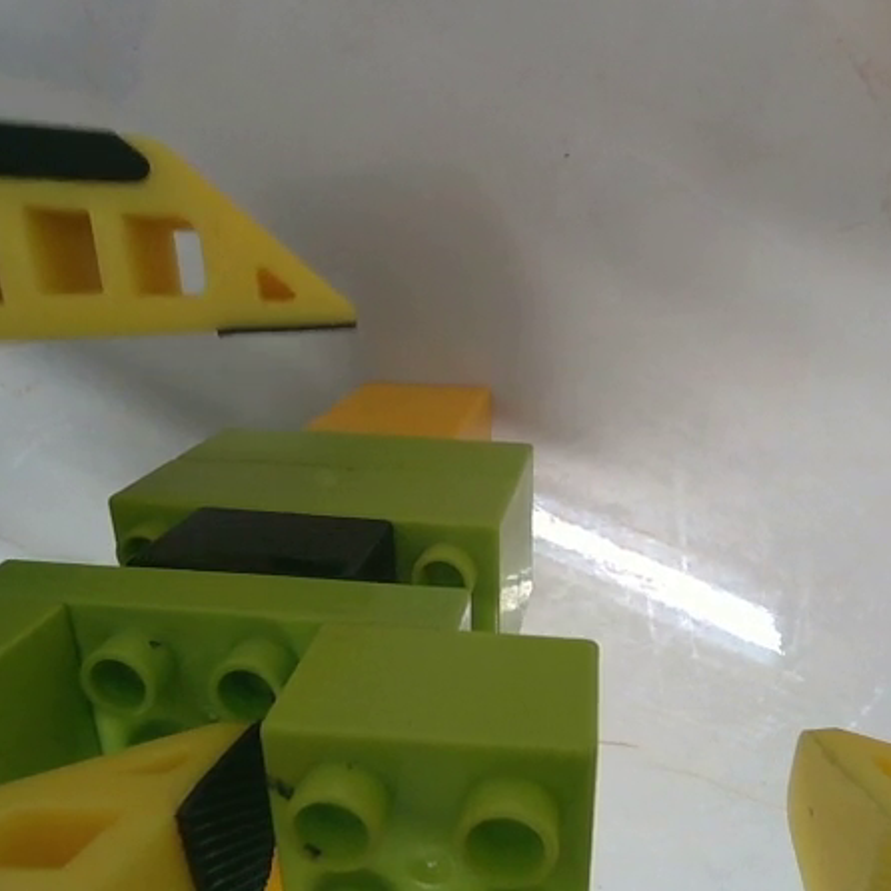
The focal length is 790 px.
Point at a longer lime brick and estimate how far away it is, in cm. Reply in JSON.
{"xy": [432, 754], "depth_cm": 7.3}
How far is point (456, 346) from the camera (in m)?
0.186
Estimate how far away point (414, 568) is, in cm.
11.5
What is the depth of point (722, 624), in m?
0.197
